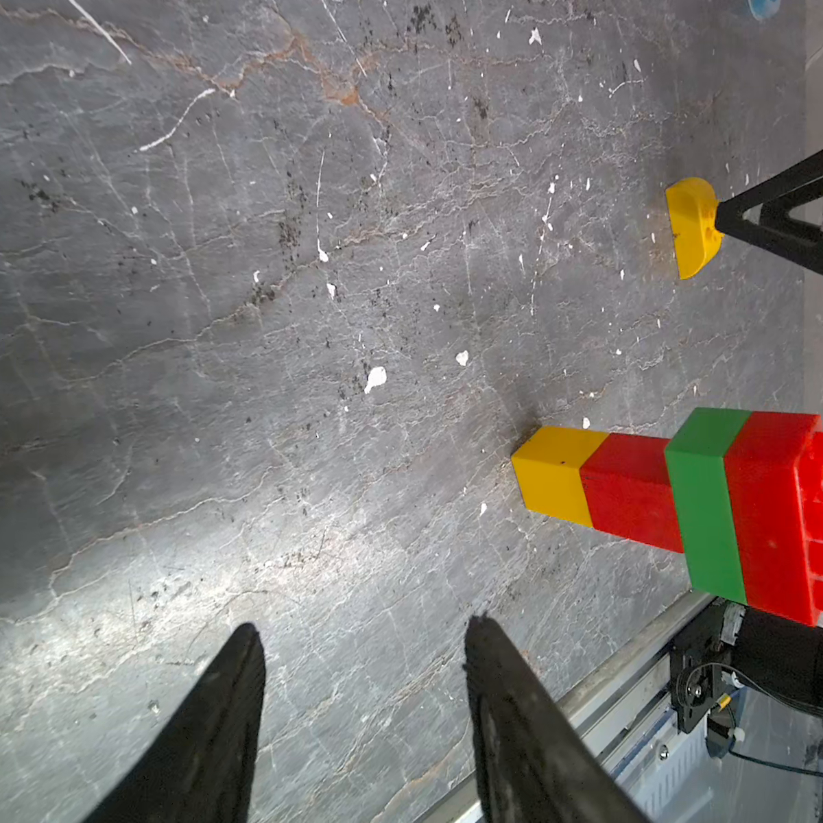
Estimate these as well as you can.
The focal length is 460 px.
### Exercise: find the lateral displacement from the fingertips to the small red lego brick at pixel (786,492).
Right by 137 mm

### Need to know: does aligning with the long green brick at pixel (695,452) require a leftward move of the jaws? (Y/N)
N

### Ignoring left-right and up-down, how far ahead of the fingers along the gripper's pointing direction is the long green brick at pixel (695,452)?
78 mm

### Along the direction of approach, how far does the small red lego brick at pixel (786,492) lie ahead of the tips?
57 mm

